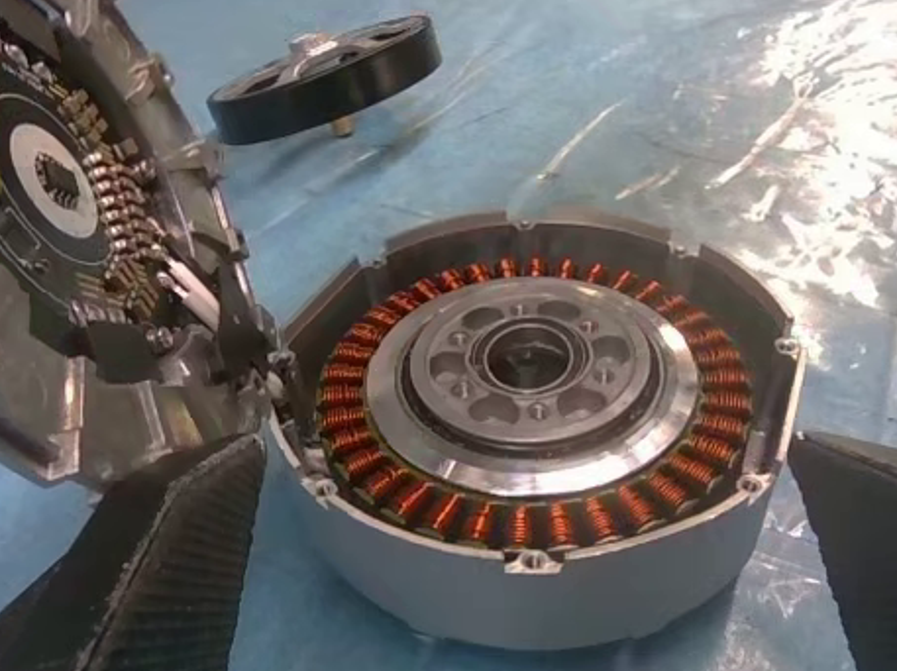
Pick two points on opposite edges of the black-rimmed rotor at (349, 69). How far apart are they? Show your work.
Physical size ≈ 7.6 cm
Opposite edges: (210, 112), (437, 43)
Size in the image = √((437 - 210)² + (112 - 43)²) = 237 px
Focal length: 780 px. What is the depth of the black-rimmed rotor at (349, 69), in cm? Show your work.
Depth = focal length × physical size / size in the image = 780 × 7.6 / 237 = 25.0 cm
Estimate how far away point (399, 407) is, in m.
0.129
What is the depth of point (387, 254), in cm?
16.0
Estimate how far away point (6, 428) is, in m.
0.079
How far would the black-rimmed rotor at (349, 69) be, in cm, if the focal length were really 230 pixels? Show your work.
Depth = focal length × physical size / size in the image = 230 × 7.6 / 237 = 7.4 cm
